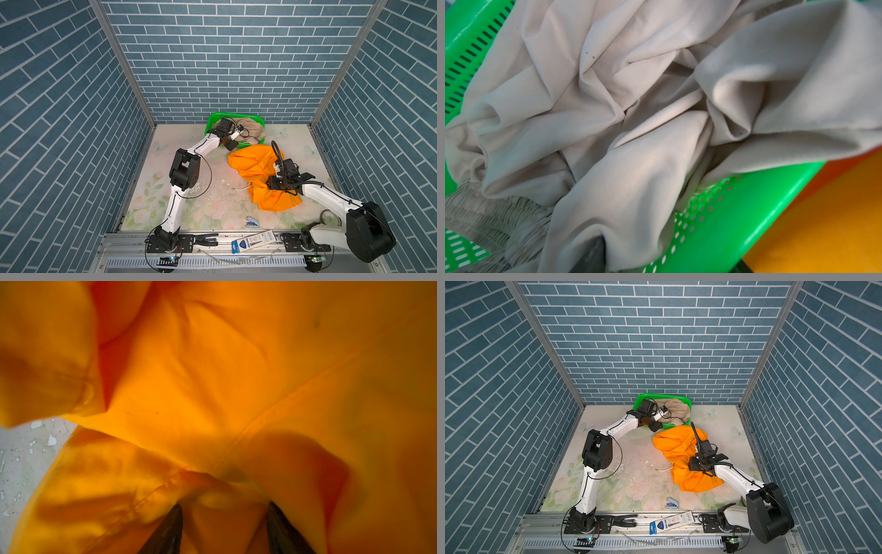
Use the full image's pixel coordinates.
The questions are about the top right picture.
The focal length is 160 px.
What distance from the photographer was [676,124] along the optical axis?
0.098 metres

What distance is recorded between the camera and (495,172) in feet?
0.455

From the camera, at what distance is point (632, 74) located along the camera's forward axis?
5.38 inches

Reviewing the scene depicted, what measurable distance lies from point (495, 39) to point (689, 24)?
0.556 ft

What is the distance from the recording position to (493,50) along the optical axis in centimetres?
14.5

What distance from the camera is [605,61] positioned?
0.142m

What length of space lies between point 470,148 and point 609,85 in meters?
0.170

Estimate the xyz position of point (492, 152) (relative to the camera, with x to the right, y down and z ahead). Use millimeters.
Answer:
(-164, 14, 146)

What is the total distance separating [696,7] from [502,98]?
17.3 cm

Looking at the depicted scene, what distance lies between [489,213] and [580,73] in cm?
19.3

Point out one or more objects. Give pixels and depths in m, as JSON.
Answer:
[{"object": "gathered waistband", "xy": [486, 217], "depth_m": 0.173}]

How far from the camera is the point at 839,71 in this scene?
0.056 metres

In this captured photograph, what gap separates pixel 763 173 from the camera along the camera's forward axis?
0.255 ft

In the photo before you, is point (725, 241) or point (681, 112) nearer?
point (725, 241)

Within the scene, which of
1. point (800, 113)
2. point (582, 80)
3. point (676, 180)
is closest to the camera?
point (800, 113)

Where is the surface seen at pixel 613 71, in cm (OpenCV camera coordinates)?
(-4.3, -5.1, 13.9)

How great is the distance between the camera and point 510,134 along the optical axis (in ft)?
0.468

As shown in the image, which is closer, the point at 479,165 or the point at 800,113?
the point at 800,113
